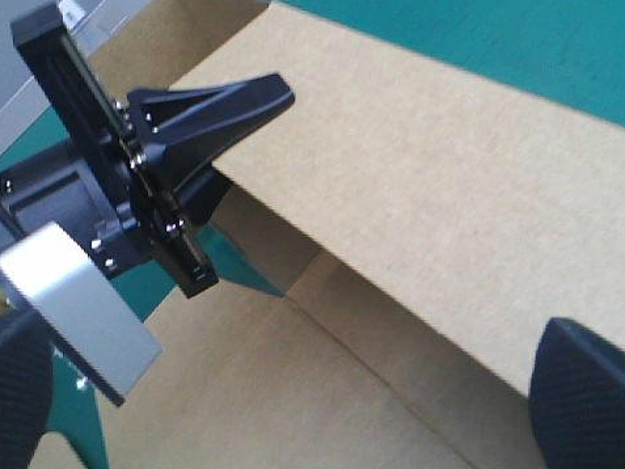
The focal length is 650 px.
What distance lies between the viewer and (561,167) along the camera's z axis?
0.778 ft

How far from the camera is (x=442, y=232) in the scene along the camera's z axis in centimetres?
24.2

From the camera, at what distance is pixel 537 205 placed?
0.233 metres

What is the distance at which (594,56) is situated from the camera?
0.459m

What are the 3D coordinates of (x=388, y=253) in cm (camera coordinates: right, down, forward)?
(2.8, 0.7, 24.5)

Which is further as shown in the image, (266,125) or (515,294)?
(266,125)

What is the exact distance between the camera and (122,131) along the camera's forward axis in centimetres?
27.8

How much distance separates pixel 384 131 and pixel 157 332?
31.8 cm

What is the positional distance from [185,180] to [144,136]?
2.8 cm

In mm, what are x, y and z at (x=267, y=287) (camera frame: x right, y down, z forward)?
(-34, 40, 496)

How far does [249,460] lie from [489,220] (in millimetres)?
273

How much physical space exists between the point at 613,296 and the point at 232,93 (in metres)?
0.187

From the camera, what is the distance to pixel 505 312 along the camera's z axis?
0.710 ft

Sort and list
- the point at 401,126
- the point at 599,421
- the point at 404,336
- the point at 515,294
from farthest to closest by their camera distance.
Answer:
1. the point at 404,336
2. the point at 401,126
3. the point at 515,294
4. the point at 599,421

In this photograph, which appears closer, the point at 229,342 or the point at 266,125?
the point at 266,125

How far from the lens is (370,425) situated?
41.2cm

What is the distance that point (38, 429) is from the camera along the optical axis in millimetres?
118

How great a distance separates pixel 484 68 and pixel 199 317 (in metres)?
0.293

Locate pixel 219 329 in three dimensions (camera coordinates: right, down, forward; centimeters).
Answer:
(-7.1, 7.2, 49.7)

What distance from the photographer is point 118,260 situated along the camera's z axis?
0.976 feet

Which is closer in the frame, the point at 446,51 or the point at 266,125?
the point at 266,125

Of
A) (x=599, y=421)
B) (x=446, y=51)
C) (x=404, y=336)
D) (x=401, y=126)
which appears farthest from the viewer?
(x=446, y=51)

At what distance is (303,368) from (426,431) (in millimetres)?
95
